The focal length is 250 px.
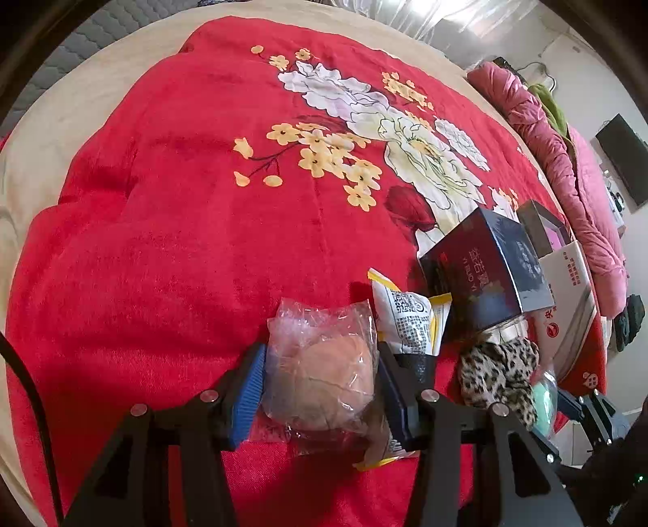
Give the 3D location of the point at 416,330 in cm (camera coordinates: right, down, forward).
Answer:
(4.7, 2.4, 11.7)

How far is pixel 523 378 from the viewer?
129 millimetres

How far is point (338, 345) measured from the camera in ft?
0.313

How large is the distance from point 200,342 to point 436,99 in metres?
0.515

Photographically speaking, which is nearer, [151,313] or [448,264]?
[151,313]

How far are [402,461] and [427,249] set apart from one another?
15.4 cm

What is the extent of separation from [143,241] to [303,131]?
0.147 m

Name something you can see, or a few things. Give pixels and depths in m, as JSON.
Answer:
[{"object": "bagged tan soft ball", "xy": [324, 385], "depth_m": 0.088}, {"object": "red floral blanket", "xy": [182, 243], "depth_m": 0.114}, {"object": "snack packet", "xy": [409, 320], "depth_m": 0.118}]

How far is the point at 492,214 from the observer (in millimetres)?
136

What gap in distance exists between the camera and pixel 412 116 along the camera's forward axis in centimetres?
26.9

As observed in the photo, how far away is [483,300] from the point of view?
132 millimetres

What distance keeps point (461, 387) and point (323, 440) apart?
0.109 metres

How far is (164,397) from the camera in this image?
0.088m

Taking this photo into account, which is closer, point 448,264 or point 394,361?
point 394,361

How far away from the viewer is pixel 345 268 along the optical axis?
0.143 m

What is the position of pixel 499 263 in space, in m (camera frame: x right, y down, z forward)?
(0.106, -0.012, 0.121)

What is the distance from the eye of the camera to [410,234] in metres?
0.180

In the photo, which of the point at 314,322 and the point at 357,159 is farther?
the point at 357,159
